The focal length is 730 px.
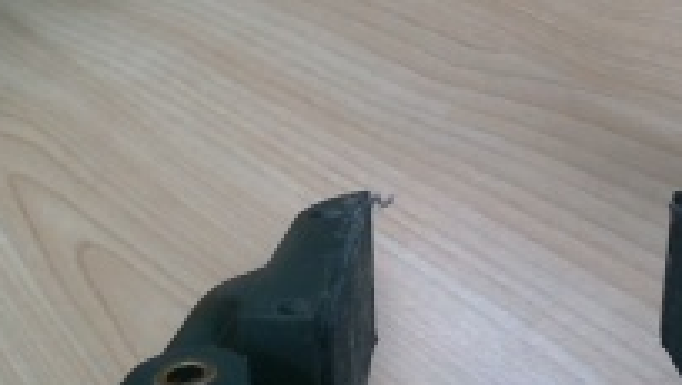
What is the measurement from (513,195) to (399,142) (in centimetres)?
4.1

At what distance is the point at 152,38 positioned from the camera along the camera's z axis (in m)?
0.29

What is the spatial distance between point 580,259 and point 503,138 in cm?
4.8

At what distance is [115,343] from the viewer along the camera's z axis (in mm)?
194

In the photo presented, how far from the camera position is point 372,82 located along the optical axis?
236mm

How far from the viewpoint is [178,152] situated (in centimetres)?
24.0

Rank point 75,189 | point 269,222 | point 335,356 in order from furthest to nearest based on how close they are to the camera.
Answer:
1. point 75,189
2. point 269,222
3. point 335,356

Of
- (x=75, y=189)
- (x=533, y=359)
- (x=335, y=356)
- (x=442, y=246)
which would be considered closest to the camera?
(x=335, y=356)

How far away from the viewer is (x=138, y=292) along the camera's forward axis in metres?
0.20

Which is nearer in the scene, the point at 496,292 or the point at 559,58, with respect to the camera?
the point at 496,292

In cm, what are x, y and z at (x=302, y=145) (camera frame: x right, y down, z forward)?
(-1.1, -1.4, 22.5)

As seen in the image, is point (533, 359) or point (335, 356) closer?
point (335, 356)

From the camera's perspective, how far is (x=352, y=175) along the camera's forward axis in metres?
0.21

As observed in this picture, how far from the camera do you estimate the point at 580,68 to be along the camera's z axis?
0.21 m

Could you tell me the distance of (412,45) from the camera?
24.4cm

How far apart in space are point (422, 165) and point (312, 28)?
88 millimetres

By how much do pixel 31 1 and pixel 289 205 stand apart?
0.20 metres

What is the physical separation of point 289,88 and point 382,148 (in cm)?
4.9

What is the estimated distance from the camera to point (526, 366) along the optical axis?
0.502 feet

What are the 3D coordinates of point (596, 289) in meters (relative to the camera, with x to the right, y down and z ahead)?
(0.059, 0.022, 0.160)

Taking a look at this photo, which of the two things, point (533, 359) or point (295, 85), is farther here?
point (295, 85)

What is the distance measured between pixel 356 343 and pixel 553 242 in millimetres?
100

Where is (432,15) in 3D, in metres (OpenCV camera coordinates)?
(0.032, -0.061, 0.252)
